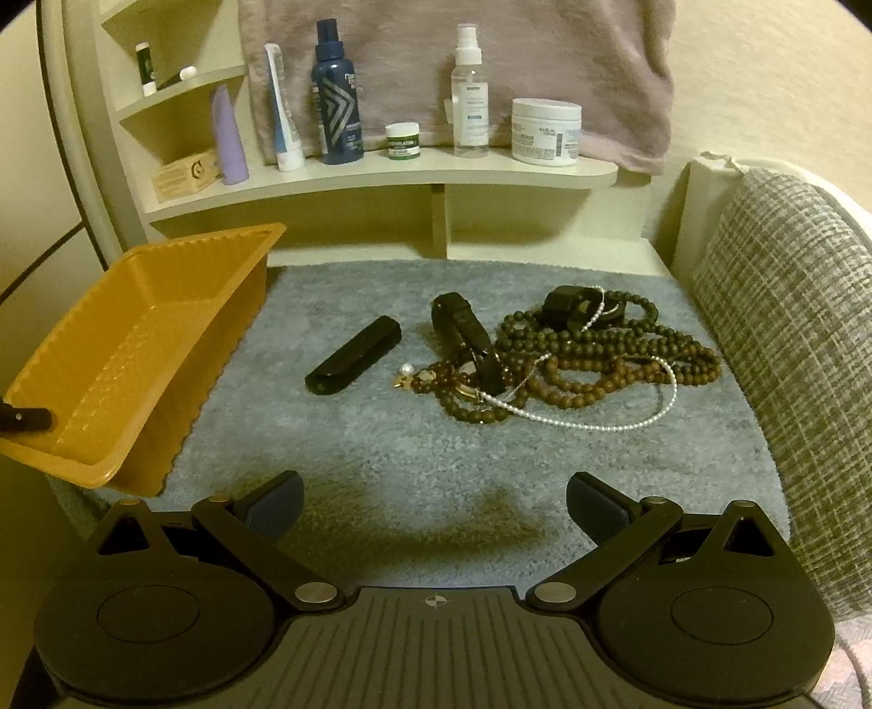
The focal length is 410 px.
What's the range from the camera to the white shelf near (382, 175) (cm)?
31.9 cm.
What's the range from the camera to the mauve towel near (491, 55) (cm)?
28.9 cm.
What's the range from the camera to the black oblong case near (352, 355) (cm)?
27.3 cm.
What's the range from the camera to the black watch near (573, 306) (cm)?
26.9 cm.
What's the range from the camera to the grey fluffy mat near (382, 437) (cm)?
24.1 cm.
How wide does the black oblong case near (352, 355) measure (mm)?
23 mm.
